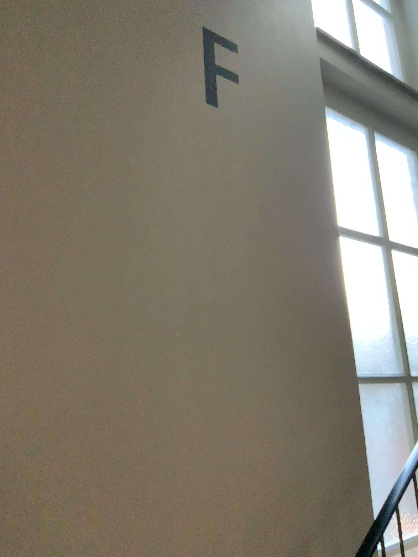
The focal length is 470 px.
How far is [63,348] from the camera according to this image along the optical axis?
1391mm

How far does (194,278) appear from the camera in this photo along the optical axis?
5.78ft

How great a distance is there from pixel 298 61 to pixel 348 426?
6.23 ft

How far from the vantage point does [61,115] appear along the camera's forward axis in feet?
5.18

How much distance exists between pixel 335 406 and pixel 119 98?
157 centimetres

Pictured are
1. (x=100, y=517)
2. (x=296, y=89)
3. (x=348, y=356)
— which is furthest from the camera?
(x=296, y=89)

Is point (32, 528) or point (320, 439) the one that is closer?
point (32, 528)

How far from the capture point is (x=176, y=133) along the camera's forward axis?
188 cm

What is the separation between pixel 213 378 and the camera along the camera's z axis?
67.1 inches

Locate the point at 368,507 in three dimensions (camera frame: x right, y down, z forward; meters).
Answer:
(0.70, 1.03, 2.06)

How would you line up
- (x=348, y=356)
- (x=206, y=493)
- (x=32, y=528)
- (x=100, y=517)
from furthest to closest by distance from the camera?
1. (x=348, y=356)
2. (x=206, y=493)
3. (x=100, y=517)
4. (x=32, y=528)

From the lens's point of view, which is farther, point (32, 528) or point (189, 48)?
point (189, 48)

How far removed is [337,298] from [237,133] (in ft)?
2.99

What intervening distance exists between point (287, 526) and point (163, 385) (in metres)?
0.74

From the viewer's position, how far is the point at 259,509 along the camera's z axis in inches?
66.3

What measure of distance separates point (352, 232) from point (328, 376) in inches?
46.3

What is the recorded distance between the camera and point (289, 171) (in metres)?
2.27

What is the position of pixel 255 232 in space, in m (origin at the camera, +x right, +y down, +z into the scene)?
(0.20, -0.17, 2.01)

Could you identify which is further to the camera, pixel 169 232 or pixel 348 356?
pixel 348 356

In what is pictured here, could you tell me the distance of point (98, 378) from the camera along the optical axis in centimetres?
144

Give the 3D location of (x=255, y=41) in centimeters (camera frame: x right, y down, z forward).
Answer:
(23, -116, 235)

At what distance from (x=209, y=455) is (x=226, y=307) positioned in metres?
0.54

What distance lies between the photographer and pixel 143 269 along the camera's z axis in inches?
64.3
